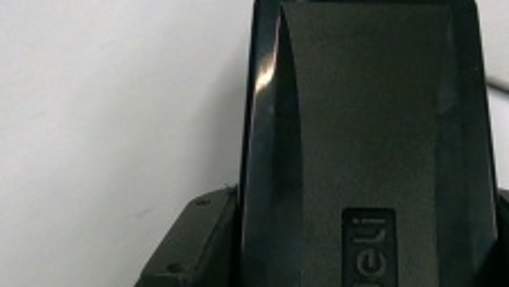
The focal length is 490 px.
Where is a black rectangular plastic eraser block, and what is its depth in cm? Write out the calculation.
Location: (372, 229)
Opposite edges: (240, 224), (494, 224)
Size in pixels = 494 - 240 = 254 px
Actual size ~ 4.3 cm
Distance = focal length * actual size / size in pixels = 490 * 4.3 / 254 = 8.3 cm
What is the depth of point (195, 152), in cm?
13.7
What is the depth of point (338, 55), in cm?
9.1
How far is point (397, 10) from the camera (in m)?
0.093
